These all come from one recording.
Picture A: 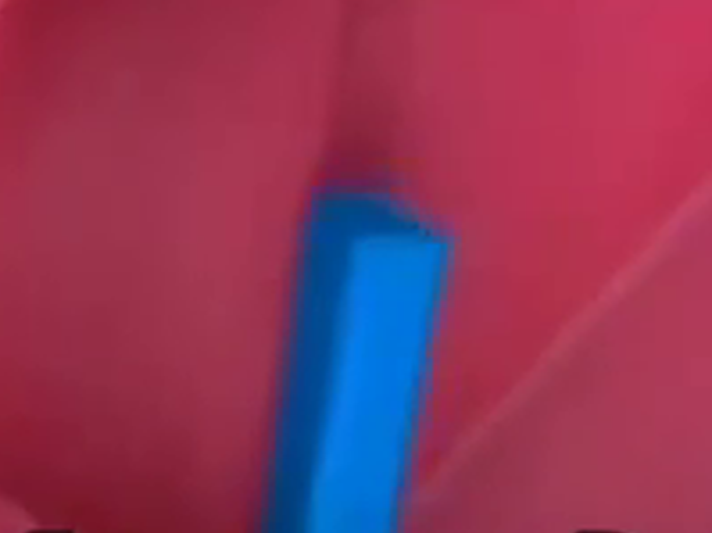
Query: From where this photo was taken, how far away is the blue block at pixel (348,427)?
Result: approx. 170 mm
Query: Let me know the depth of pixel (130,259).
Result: approx. 174 mm
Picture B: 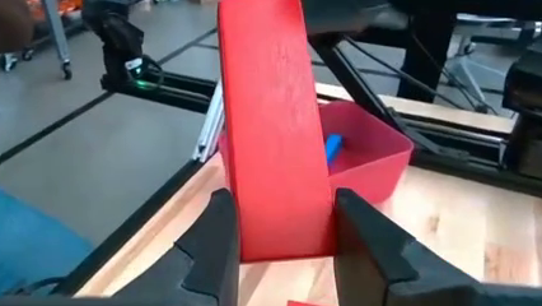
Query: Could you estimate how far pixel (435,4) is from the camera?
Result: approx. 786 mm
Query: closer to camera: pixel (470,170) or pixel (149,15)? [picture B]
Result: pixel (470,170)
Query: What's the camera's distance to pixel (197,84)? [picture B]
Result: approx. 670 mm
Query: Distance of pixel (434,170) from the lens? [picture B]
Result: approx. 524 mm
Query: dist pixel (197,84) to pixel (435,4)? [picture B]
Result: approx. 470 mm
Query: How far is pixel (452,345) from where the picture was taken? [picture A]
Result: approx. 200 mm
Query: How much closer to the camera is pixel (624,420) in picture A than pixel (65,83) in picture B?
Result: 2367 mm
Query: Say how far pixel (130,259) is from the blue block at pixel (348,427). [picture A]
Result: approx. 41 mm
